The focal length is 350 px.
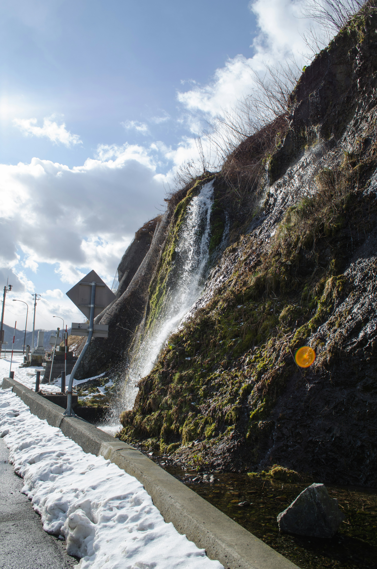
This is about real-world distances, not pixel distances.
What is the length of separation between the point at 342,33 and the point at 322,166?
3548mm

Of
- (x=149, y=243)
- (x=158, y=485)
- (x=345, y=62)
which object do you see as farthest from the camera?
(x=149, y=243)

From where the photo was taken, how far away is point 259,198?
10812 millimetres

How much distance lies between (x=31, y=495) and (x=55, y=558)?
1.36 m

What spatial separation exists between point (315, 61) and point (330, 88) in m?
1.13

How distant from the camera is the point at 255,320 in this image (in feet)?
22.0

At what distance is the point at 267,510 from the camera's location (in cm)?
368

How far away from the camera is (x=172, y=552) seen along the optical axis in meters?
2.32

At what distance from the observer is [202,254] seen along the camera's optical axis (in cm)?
1199

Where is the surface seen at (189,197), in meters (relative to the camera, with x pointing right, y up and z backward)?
(0.05, 3.59, -14.27)

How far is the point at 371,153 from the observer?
662 cm

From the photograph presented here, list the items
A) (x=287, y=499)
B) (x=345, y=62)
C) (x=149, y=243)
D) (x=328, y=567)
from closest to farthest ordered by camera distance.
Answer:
(x=328, y=567), (x=287, y=499), (x=345, y=62), (x=149, y=243)

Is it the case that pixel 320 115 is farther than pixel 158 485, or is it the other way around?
pixel 320 115

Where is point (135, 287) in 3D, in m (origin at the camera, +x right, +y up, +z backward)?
(-2.88, -0.16, -18.94)

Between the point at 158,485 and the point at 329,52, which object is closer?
the point at 158,485

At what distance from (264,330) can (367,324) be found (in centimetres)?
194

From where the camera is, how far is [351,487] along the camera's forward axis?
14.0ft

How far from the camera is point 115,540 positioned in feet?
8.46

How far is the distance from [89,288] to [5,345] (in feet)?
209

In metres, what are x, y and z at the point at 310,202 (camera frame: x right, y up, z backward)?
(2.54, 1.69, -7.18)

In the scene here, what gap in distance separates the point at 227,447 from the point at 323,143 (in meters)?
7.33

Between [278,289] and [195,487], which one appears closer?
[195,487]

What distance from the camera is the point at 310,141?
9.04 metres
